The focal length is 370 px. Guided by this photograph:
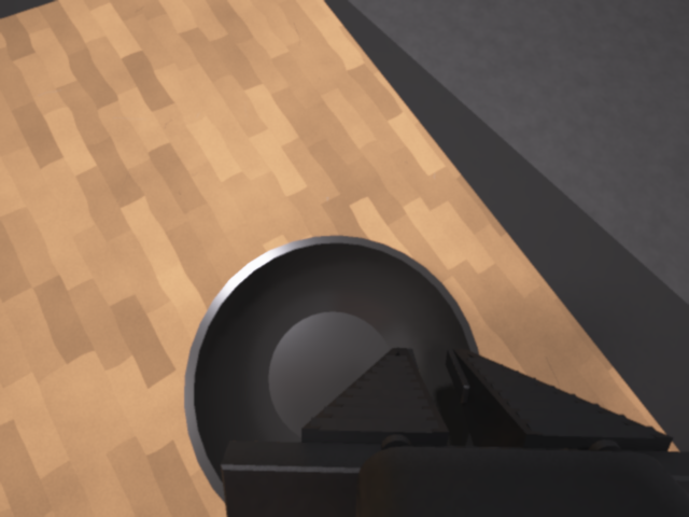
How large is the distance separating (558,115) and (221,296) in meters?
1.60

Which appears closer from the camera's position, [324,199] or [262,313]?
[262,313]

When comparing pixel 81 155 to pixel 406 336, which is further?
pixel 81 155

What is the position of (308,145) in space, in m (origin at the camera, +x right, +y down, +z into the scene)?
(-0.019, -0.058, 0.192)

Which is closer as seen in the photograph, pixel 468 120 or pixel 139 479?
pixel 139 479

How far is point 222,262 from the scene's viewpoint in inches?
6.69

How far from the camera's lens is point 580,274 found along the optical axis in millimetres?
188

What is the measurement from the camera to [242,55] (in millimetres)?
206

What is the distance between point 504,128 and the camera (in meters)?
1.34

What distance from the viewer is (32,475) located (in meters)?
0.14

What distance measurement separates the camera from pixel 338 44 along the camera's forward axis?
21.4 centimetres

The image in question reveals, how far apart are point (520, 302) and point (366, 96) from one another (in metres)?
0.13

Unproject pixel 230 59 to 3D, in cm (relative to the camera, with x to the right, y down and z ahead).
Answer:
(-6.2, -10.8, 20.4)

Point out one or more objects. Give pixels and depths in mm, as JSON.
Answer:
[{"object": "bowl", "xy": [314, 341], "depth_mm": 159}]

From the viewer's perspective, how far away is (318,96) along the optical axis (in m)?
0.20

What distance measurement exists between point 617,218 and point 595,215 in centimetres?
7.7

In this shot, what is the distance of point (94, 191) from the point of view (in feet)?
0.57

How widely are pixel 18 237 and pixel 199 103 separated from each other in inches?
4.03
